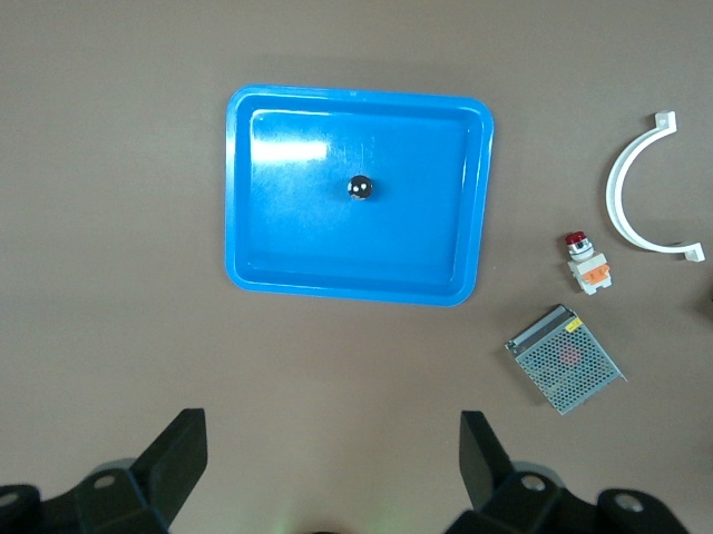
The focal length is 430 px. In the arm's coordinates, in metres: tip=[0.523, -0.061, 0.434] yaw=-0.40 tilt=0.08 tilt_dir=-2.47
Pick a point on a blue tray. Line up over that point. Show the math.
Blue tray: at (301, 236)
Spot straight below the gripper: (365, 265)
Error right in the picture ~ -0.087 m
Error up in the picture ~ 0.041 m
Picture right, in the arm's axes = (cos(yaw), sin(yaw)) = (cos(-0.40), sin(-0.40)) = (0.921, -0.389)
Picture up, in the arm's axes = (-sin(yaw), cos(yaw)) = (0.389, 0.921)
Move = error right * picture right + error up * picture up = -0.087 * (0.921, -0.389) + 0.041 * (0.389, 0.921) = (-0.064, 0.072) m
New position = tip + move = (0.523, -0.061) + (-0.064, 0.072) = (0.459, 0.011) m
Distance to move = sqrt((-0.064)**2 + 0.072**2) = 0.096 m
Lined up already (within 0.02 m)? 0.096 >= 0.02, so no
